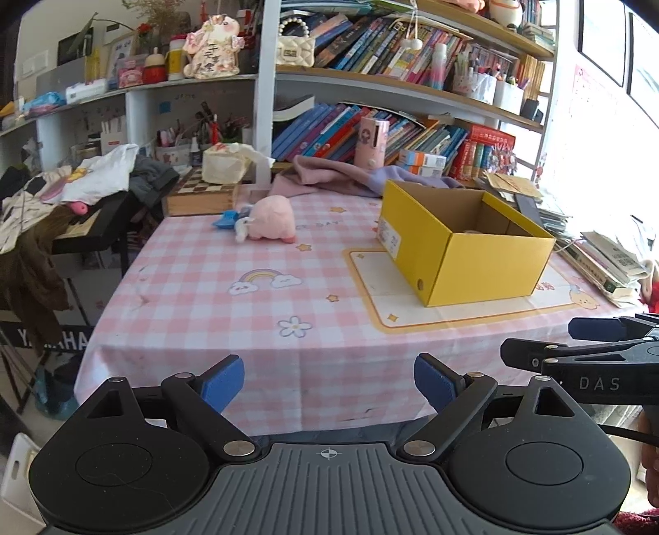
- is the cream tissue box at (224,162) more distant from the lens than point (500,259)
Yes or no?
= Yes
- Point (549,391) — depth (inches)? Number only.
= 2.9
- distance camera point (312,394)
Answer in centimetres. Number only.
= 39.2
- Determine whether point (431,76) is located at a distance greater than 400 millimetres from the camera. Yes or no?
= Yes
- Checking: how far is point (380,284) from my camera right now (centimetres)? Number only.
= 46.1
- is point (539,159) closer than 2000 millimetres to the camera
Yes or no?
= Yes
